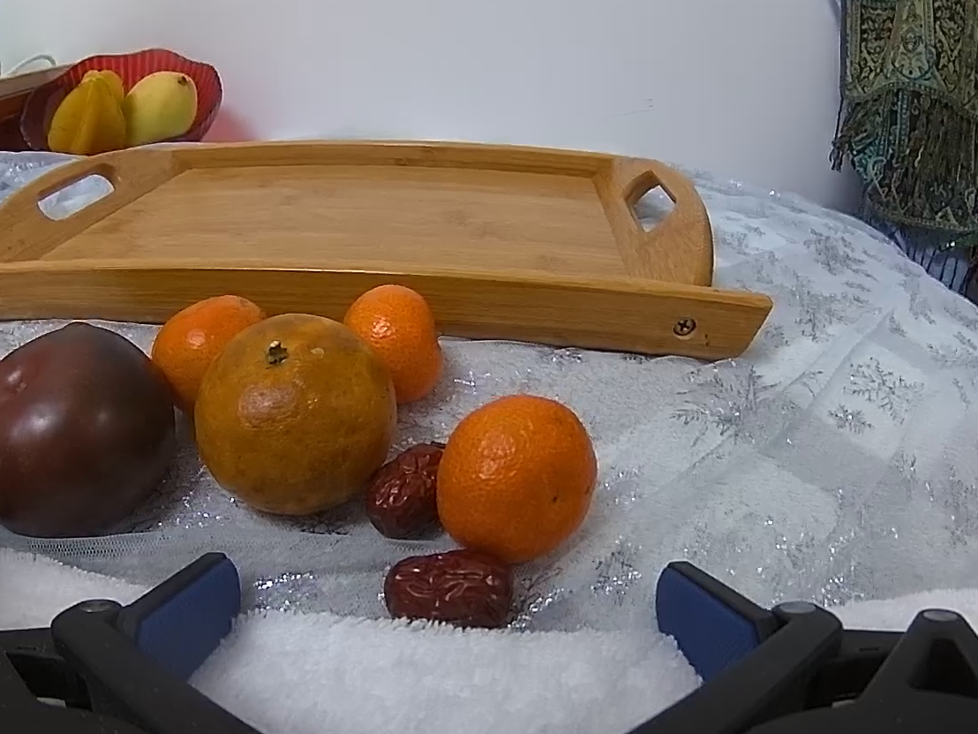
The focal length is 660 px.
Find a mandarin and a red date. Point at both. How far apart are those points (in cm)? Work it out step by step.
Mandarin: pixel (514, 487), depth ~ 14.3 cm
Red date: pixel (450, 586), depth ~ 13.8 cm
Difference across the image ~ 2.5 cm
Depth difference = 14.3 - 13.8 = 0.5 cm
Distance = sqrt(difference across the image**2 + depth difference**2) = sqrt(2.5**2 + 0.5**2) = 2.5 cm
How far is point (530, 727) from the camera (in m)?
0.109
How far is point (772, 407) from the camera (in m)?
0.207
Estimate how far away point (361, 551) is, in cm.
16.1
